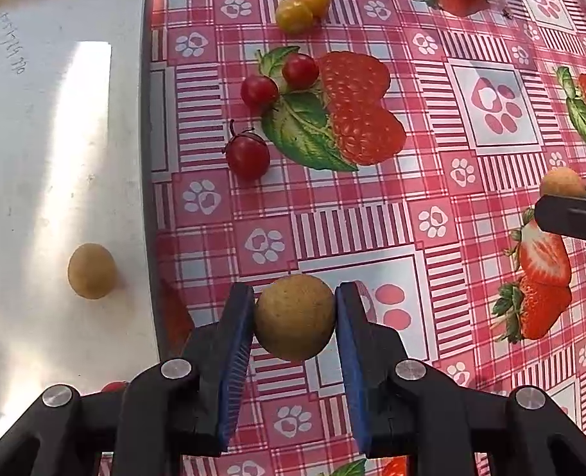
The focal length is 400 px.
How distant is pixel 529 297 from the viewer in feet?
0.76

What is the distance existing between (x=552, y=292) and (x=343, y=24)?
236mm

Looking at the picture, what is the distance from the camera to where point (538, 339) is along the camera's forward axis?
0.750 ft

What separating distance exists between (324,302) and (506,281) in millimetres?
174

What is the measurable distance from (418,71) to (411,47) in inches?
0.79

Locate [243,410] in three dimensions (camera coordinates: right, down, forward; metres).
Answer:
(-0.025, 0.090, 0.191)

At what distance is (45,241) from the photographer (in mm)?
178

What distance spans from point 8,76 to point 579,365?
0.44 m

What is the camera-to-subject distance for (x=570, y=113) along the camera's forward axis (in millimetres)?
264

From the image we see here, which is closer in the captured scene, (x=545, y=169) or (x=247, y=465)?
(x=247, y=465)

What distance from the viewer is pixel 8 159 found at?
0.18m

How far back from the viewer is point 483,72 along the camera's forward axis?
250 mm

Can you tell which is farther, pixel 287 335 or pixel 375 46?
pixel 375 46

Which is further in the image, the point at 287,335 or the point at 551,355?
the point at 551,355

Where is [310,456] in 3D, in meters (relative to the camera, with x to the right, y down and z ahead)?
(0.010, 0.120, 0.193)

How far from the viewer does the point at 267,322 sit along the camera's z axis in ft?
0.36

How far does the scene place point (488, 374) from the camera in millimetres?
219
